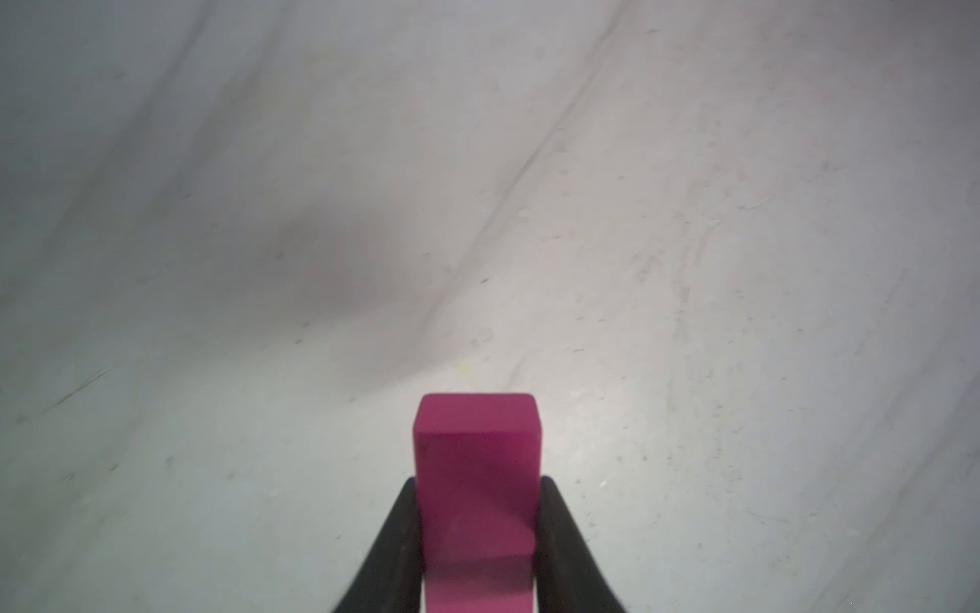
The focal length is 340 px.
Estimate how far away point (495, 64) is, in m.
0.146
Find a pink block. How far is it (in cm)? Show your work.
Position in the image: (478, 432)
Edge pixels: (418, 503), (538, 503)
Size in pixels = 538 - 418 = 120 px
Actual size ~ 2.7 cm
Distance = focal length * actual size / size in pixels = 340 * 2.7 / 120 = 7.7 cm
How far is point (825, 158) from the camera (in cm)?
18.0
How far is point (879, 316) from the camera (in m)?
0.199
